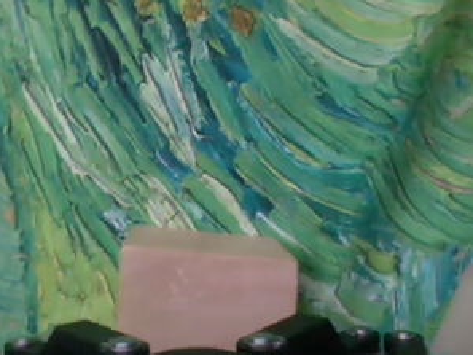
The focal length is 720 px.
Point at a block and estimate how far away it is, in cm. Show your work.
Position in the image: (209, 284)
Edges: (120, 287), (296, 298)
Size in the image = √((296 − 120)² + (298 − 287)²) = 176 px
Physical size ≈ 5.7 cm
Distance = focal length × physical size / size in the image = 720 × 5.7 / 176 = 23.3 cm
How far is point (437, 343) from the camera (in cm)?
28.7
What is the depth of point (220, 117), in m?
0.290
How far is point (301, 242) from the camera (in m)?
0.288
